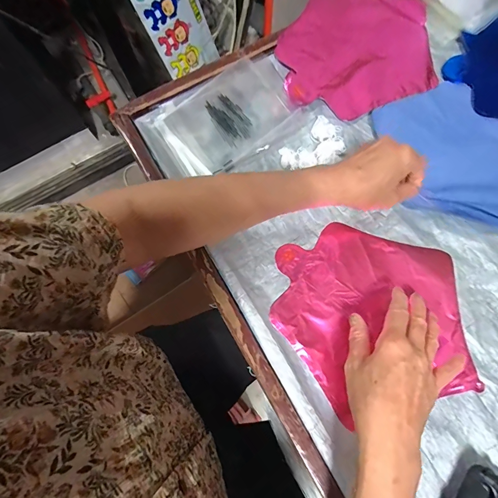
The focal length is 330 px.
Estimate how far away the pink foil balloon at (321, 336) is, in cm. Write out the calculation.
Endpoints: (297, 245), (351, 430)
Real span ≈ 24.0 cm
Apparent span = √((351 - 297)² + (430 - 245)²) = 193 px
Distance = focal length × real span / apparent span = 330 × 24.0 / 193 = 41.0 cm
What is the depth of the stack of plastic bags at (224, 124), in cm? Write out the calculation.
Endpoints: (152, 155), (283, 80)
Real span ≈ 22.2 cm
Apparent span = √((283 - 152)² + (155 - 80)²) = 151 px
Distance = focal length × real span / apparent span = 330 × 22.2 / 151 = 48.5 cm
